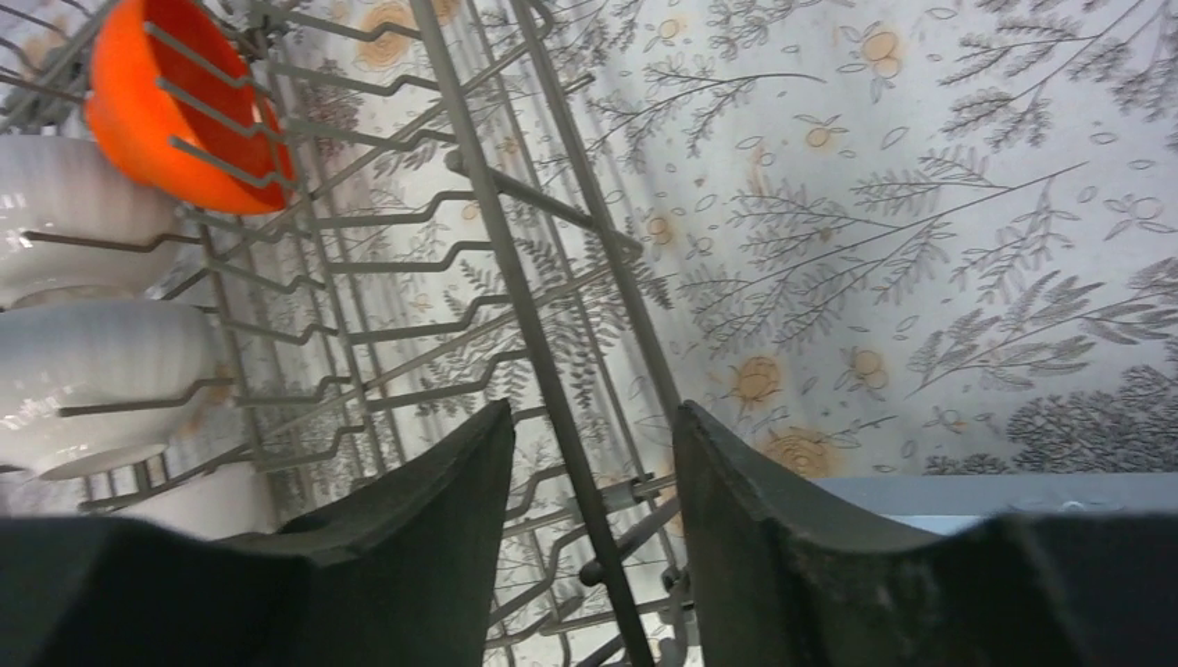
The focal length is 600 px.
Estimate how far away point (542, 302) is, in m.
0.305
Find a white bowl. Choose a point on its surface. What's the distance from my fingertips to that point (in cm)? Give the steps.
Where the fingertips would meet: at (591, 414), depth ≈ 14.9 cm
White bowl: at (109, 350), depth ≈ 28.1 cm
Ahead = object depth - fingertip depth = 28.1 - 14.9 = 13.2 cm
Right of the fingertips ≈ -22.9 cm
Down from the fingertips ≈ -1.3 cm
Straight-line distance = √(ahead² + right² + down²) = √(13.2² + (-22.9)² + (-1.3)²) = 26.5 cm
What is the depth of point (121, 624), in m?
0.031
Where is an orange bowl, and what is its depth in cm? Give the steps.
Position in the image: (136, 117)
Opposite edges: (108, 159), (233, 86)
Span in the image = √((233 - 108)² + (159 - 86)²) = 145 px
Physical span ≈ 6.8 cm
Distance = focal length · physical span / span in the image = 600 · 6.8 / 145 = 28.1 cm
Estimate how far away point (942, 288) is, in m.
0.235
